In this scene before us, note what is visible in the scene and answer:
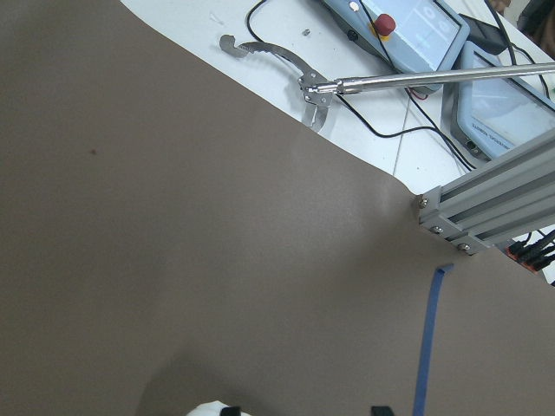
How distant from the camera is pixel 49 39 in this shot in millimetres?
266

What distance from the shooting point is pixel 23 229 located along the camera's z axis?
0.218 m

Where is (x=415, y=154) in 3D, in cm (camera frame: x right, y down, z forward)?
(19.3, -7.8, 56.5)

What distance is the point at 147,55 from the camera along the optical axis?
296 millimetres

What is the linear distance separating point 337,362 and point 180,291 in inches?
4.59

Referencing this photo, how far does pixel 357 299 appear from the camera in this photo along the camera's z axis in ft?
0.983

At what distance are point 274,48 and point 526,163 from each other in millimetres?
324

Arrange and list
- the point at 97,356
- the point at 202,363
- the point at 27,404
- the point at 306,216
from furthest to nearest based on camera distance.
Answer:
the point at 306,216 → the point at 202,363 → the point at 97,356 → the point at 27,404

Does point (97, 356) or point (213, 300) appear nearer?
point (97, 356)

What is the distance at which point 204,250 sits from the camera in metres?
0.260

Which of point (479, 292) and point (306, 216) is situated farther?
point (479, 292)

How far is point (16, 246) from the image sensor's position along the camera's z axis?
0.701 ft

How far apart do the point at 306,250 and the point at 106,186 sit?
0.142 metres

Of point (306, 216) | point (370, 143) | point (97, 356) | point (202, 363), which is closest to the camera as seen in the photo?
point (97, 356)

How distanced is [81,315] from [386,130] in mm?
457

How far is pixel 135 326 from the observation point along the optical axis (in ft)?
0.740

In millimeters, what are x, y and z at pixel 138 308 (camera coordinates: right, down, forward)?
(-79, 56, 229)

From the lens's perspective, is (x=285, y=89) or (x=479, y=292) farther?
(x=285, y=89)

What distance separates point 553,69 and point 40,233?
0.826 metres

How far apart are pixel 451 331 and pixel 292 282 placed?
0.149 m

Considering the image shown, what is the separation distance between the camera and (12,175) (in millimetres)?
226

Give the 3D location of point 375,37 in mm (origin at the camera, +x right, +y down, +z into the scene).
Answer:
(139, -245, 571)

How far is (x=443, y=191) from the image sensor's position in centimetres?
34.1
